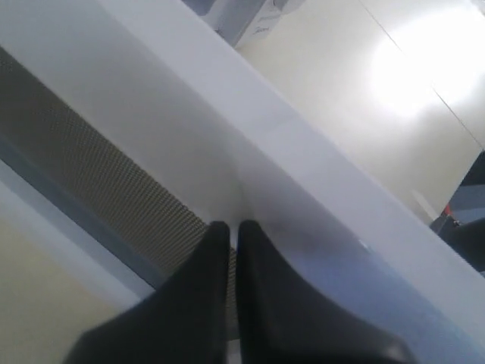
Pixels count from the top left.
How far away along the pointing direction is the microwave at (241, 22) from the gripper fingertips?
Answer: 35.6 cm
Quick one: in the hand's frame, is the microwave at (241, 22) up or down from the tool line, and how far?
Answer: 7.4 cm up
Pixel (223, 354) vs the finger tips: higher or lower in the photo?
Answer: lower
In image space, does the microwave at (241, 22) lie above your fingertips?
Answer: yes
